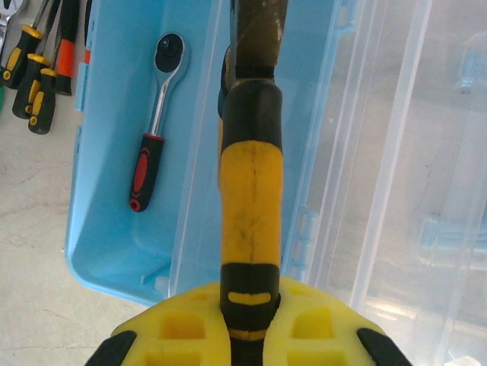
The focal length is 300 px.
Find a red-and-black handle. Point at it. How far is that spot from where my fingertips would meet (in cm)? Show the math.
Where the fingertips would meet: pixel (244, 297), depth ~ 9.3 cm
Red-and-black handle: pixel (153, 144), depth ~ 24.7 cm
Forward = object depth - fingertip depth = 24.7 - 9.3 = 15.4 cm
Right of the fingertips ~ -7.3 cm
Down from the fingertips ~ -6.8 cm
Straight-line distance = sqrt(forward**2 + right**2 + down**2) = sqrt(15.4**2 + (-7.3)**2 + (-6.8)**2) = 18.3 cm
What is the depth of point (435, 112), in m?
0.21
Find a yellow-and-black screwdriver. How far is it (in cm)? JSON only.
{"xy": [29, 87], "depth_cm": 27.8}
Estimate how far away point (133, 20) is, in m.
0.21
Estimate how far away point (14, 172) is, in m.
0.31
